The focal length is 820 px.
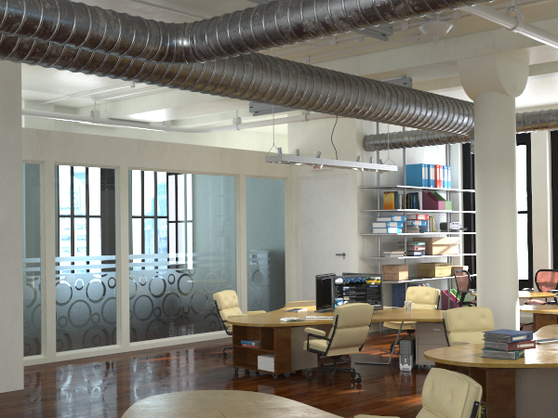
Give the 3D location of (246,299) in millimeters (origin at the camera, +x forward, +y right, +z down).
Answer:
(15588, -625, 1715)

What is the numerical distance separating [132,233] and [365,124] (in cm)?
525

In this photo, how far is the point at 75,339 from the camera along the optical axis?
1254 centimetres

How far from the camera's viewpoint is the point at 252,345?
35.9ft

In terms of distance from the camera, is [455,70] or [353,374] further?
[455,70]

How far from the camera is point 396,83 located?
478 inches

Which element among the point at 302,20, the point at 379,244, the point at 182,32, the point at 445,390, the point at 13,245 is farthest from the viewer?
the point at 379,244

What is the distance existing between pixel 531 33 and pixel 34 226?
285 inches

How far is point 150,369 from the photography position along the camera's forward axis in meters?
11.5

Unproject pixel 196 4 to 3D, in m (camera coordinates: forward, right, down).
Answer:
(9.07, -0.92, -2.26)

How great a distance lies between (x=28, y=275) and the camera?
11.9m

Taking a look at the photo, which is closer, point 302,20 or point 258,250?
point 302,20

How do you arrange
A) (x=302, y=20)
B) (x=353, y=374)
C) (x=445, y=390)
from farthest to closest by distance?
(x=353, y=374) > (x=302, y=20) > (x=445, y=390)

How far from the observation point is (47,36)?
6.05 m

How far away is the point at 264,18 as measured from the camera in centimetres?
641

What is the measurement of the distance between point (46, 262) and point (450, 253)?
8.63 metres

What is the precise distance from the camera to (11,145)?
9.91 meters

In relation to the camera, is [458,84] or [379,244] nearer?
[458,84]

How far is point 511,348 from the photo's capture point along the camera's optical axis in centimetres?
768

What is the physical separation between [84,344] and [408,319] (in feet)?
16.4

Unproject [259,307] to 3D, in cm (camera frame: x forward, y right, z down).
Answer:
(1597, -41, 192)

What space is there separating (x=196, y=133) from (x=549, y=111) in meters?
7.04

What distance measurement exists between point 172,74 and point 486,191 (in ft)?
16.7
